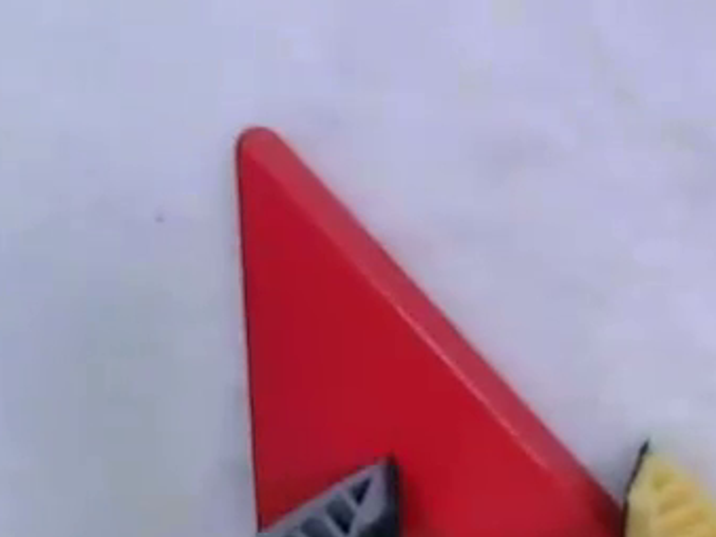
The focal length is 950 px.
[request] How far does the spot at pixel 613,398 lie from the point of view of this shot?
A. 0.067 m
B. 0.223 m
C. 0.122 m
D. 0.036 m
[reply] C. 0.122 m
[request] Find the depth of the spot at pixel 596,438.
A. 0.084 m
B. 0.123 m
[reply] B. 0.123 m
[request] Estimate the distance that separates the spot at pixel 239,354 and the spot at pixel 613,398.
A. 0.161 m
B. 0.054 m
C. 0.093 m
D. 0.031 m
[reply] B. 0.054 m
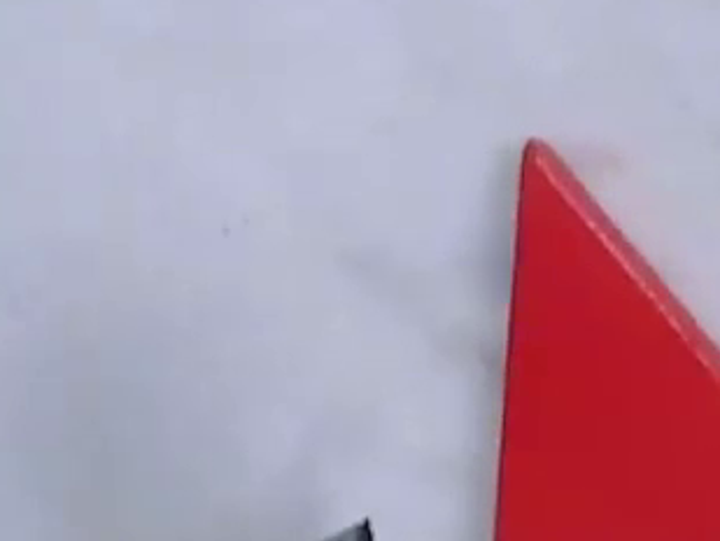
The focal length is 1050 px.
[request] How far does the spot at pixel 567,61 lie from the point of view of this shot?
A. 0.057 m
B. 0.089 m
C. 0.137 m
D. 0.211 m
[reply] C. 0.137 m
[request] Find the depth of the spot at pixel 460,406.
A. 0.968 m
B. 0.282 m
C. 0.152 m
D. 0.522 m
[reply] C. 0.152 m
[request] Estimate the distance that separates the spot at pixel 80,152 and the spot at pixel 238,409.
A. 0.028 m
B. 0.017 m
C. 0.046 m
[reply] C. 0.046 m
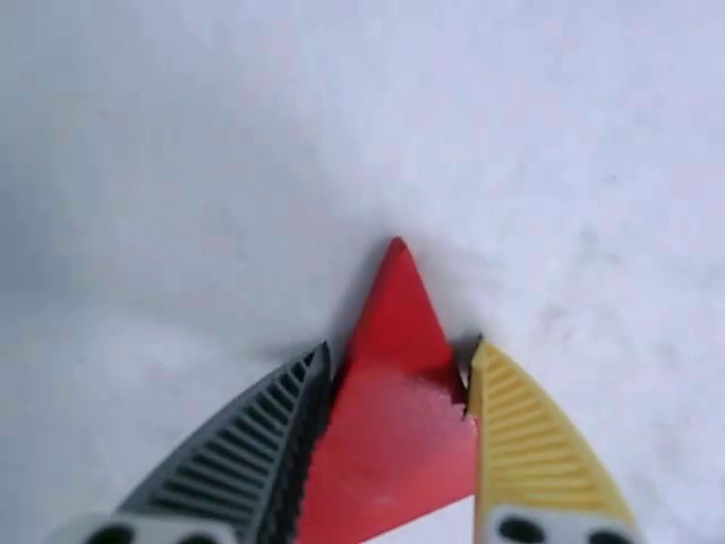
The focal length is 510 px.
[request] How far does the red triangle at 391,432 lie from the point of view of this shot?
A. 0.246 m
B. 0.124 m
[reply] B. 0.124 m
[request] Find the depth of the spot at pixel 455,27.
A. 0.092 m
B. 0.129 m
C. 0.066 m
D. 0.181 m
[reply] A. 0.092 m
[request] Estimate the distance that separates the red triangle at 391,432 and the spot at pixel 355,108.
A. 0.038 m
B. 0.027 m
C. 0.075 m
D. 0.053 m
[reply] C. 0.075 m
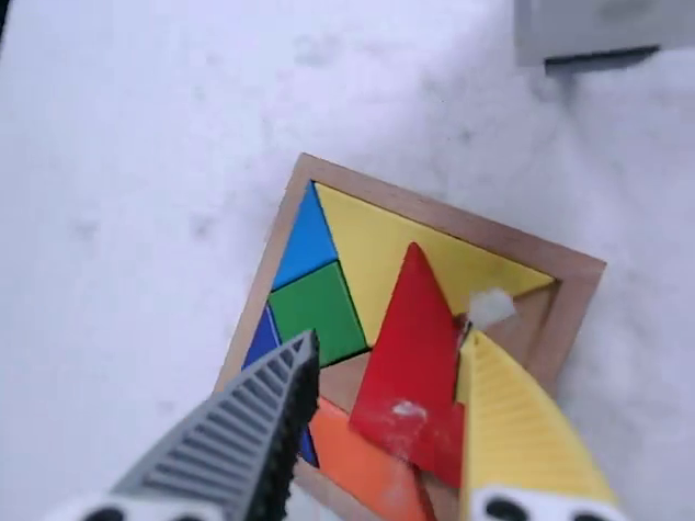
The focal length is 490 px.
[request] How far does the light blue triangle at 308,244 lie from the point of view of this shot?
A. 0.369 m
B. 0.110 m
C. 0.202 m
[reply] C. 0.202 m
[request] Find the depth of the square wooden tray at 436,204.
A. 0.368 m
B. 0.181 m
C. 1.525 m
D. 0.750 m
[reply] B. 0.181 m
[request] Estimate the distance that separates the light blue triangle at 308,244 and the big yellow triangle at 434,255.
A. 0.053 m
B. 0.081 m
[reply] A. 0.053 m
